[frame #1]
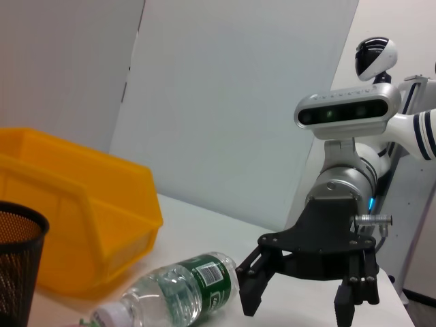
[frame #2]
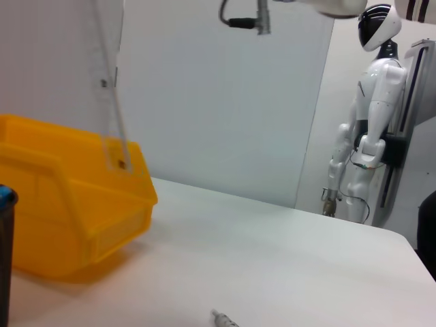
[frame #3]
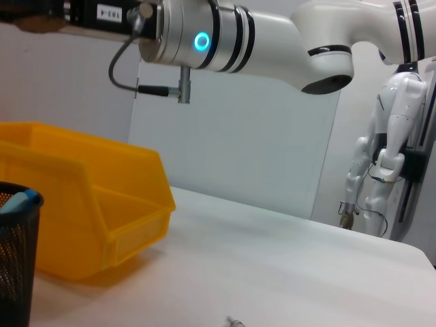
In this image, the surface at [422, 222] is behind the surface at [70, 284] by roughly 142.7 cm.
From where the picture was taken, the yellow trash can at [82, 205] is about 37.2 cm away.
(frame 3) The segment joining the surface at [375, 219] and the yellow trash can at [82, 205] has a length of 157.7 cm.
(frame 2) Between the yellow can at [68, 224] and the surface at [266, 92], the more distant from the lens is the surface at [266, 92].
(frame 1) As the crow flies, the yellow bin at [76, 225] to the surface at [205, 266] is 13.5 cm.
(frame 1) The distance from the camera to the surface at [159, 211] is 51.4 cm.
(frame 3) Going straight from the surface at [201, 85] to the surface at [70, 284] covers 51.6 cm.
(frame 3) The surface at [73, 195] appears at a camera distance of 37.4 cm.
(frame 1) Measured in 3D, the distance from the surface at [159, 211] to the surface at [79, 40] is 33.1 cm.
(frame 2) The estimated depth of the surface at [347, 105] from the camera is 232.5 cm.
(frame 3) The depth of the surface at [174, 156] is 85.8 cm.
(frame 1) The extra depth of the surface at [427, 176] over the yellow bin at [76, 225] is 146.4 cm.
